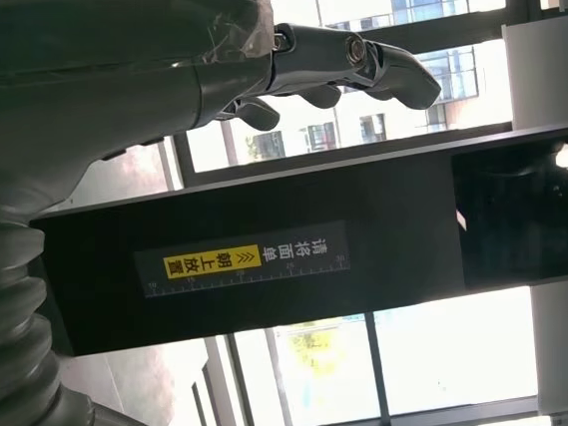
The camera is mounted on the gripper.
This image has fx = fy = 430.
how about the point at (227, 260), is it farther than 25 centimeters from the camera Yes.
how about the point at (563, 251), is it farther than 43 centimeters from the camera No.
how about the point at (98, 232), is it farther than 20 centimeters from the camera Yes.
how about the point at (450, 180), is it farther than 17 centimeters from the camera Yes.
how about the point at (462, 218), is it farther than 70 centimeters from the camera No.
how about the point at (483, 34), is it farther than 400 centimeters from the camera No.
